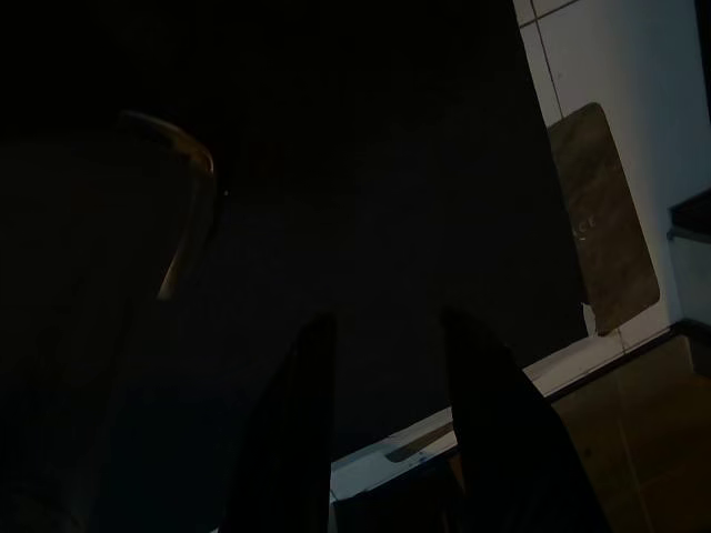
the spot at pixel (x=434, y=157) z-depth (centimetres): 38.6
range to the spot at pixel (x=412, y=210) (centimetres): 39.0
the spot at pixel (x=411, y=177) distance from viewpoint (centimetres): 38.4
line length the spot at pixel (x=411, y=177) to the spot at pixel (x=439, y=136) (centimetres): 4.2
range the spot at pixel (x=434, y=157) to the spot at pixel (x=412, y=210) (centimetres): 4.9
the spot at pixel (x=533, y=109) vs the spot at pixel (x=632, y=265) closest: spot at pixel (x=533, y=109)
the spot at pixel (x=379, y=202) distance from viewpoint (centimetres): 38.1
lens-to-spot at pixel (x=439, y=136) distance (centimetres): 38.4
